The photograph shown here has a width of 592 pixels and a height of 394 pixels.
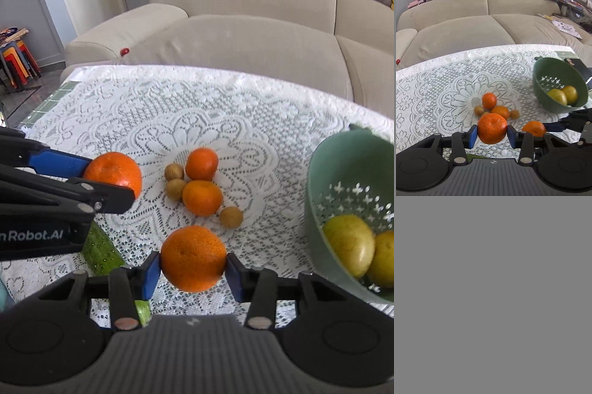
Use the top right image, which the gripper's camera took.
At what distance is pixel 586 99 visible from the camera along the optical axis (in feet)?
0.791

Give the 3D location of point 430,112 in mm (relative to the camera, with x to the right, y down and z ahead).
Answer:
(-192, 42, 299)

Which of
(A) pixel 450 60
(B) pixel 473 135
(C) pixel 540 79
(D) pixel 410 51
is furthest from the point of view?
(D) pixel 410 51

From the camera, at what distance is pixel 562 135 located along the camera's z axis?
26.7cm

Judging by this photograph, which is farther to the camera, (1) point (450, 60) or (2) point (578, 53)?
(2) point (578, 53)

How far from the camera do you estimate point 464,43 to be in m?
0.522

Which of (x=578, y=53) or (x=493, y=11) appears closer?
(x=578, y=53)

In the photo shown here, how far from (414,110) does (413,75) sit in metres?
0.192

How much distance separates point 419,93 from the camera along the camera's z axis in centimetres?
33.7

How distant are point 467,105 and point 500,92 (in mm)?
107

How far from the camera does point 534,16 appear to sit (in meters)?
0.862

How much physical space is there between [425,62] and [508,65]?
0.375 metres

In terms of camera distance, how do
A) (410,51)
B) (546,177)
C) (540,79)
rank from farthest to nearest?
(410,51), (540,79), (546,177)

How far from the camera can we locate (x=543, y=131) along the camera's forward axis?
6.92 inches

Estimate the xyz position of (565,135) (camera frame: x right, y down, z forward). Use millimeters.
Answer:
(210, 106, 266)

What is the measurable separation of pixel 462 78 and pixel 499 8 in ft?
3.273

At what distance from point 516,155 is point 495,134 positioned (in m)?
0.149

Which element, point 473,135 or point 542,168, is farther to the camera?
point 473,135

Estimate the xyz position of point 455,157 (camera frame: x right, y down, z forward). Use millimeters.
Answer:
(-26, 39, 63)

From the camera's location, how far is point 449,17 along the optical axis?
2.674 feet

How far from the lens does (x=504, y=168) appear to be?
5.4cm

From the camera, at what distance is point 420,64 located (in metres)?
0.431

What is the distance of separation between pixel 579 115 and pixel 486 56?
0.404 metres
